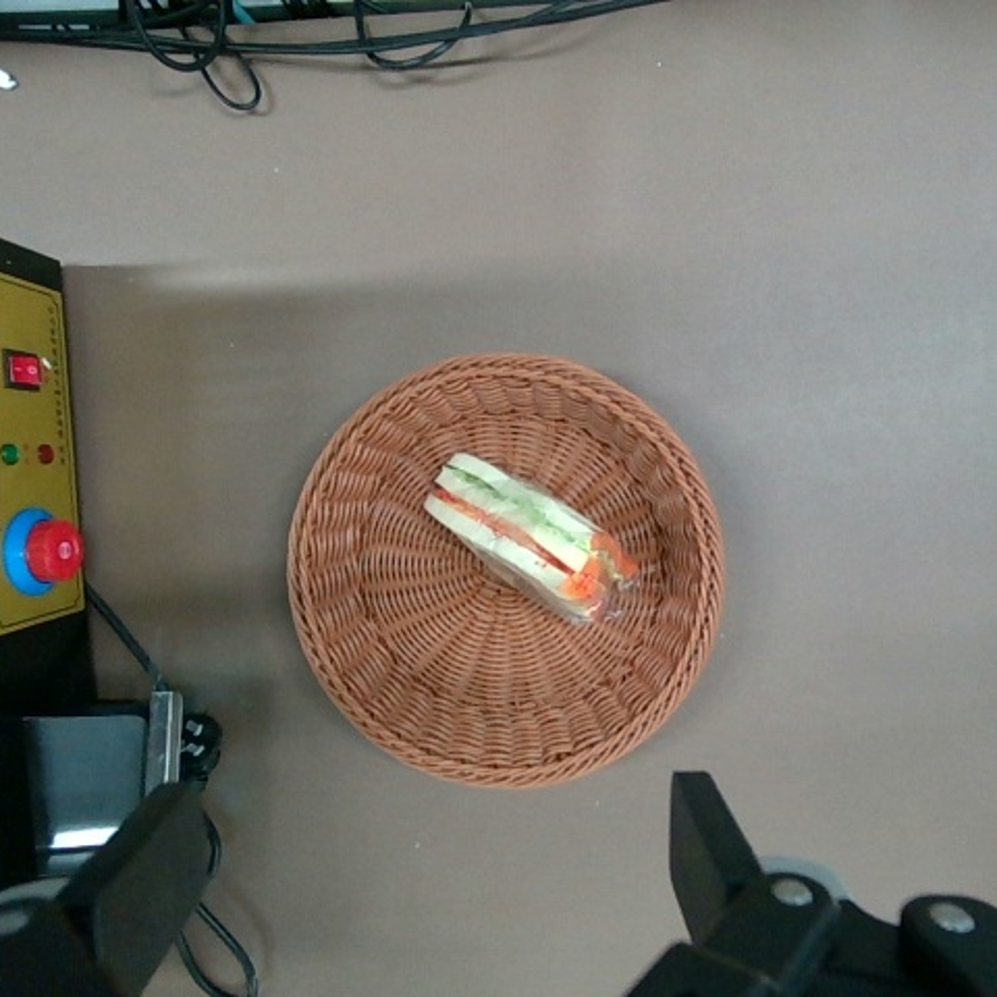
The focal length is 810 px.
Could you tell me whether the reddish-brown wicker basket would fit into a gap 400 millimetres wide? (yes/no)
Yes.
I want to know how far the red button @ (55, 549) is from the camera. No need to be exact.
Roughly 527 millimetres.
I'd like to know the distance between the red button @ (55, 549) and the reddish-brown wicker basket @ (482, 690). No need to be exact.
That's roughly 302 millimetres.
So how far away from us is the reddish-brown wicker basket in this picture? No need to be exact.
Estimated at 589 millimetres.
